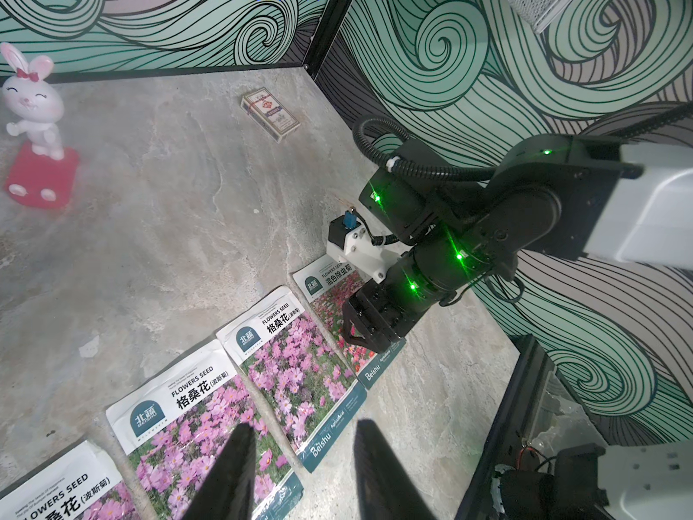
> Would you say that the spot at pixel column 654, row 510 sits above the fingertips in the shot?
no
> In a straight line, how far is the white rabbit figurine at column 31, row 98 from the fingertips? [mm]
354
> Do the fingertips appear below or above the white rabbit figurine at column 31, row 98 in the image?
below
